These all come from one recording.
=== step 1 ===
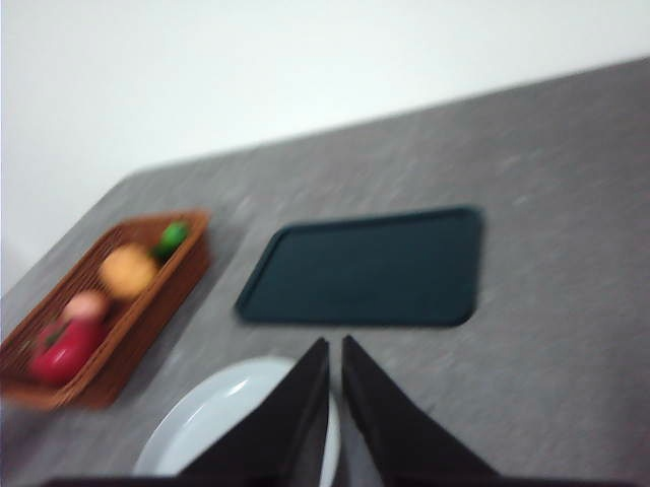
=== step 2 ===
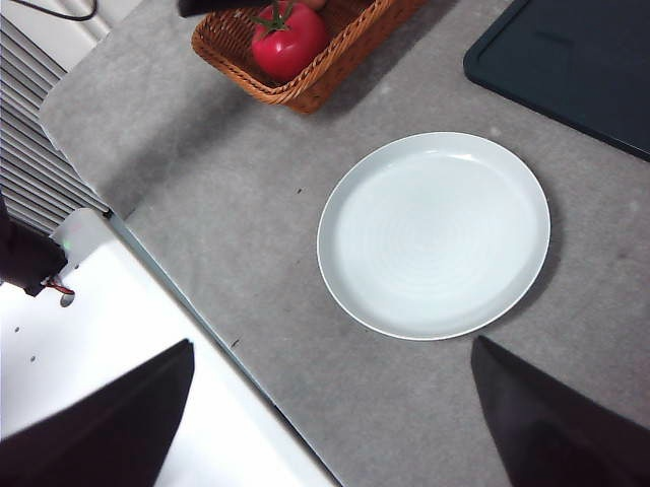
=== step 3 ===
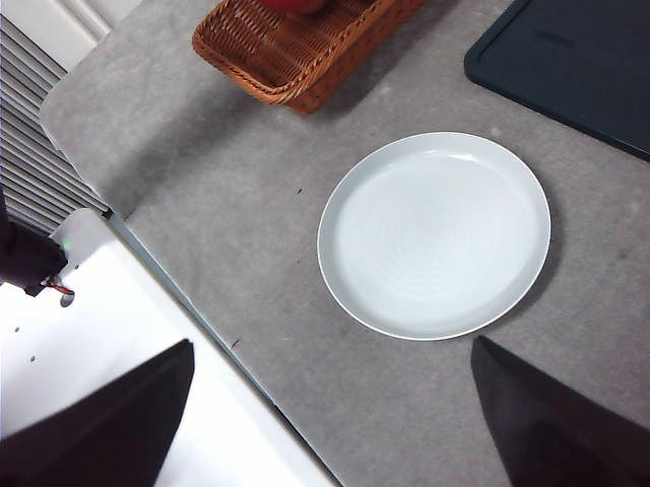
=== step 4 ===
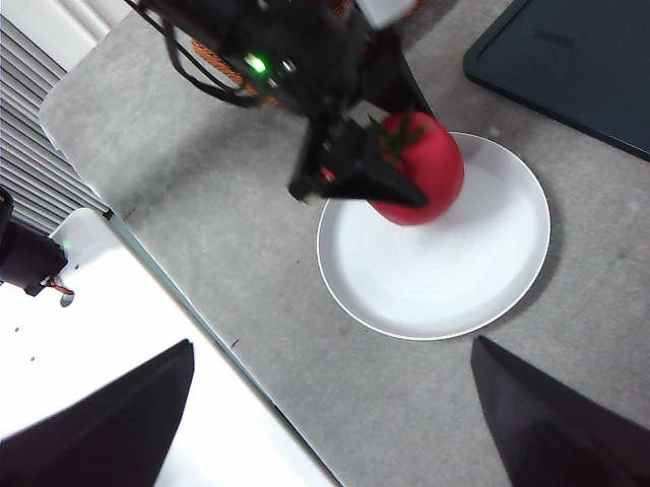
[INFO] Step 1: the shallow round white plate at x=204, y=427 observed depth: 414 mm
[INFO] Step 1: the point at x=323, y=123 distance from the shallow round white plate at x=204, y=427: 555 mm
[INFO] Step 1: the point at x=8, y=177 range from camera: 1164 mm
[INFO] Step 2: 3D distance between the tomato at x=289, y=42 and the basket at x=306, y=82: 55 mm
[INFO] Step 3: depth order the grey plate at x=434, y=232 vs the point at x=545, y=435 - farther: The grey plate at x=434, y=232
